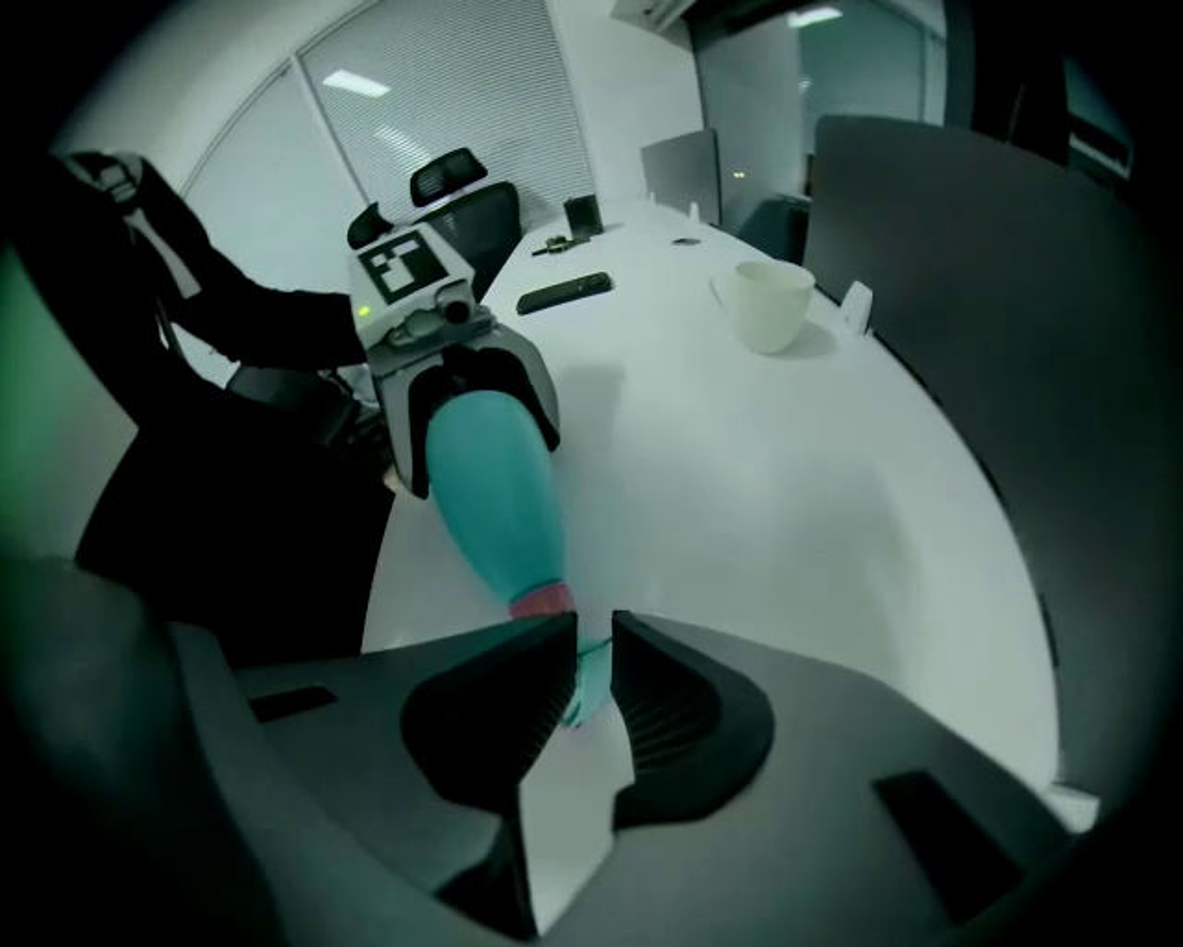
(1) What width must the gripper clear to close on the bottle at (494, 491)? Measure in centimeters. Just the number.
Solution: 7.6
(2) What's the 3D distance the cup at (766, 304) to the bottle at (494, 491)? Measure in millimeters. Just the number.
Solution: 281
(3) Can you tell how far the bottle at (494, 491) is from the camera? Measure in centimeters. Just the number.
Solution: 15.5
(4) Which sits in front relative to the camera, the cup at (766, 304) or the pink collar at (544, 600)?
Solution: pink collar
